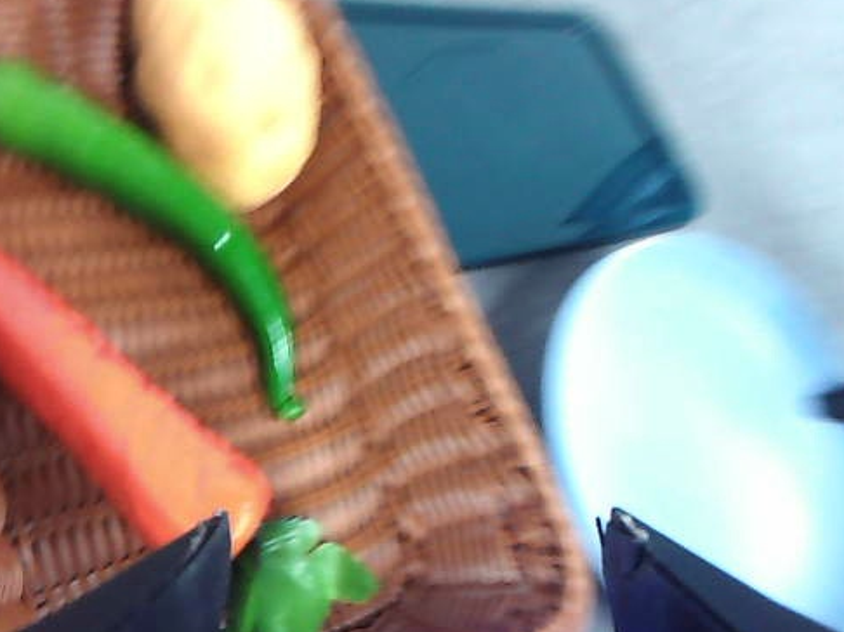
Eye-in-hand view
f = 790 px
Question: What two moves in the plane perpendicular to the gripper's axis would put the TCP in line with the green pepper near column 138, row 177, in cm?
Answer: left 9.8 centimetres and up 4.1 centimetres

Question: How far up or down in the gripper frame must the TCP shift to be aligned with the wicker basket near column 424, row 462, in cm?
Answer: down 6.2 centimetres

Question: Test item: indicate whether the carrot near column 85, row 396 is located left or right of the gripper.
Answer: left

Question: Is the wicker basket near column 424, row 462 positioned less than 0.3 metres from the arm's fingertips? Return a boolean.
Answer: true

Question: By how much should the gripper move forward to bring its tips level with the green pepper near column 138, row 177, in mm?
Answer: 167 millimetres

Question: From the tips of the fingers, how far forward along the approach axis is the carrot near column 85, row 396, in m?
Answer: 0.105 metres

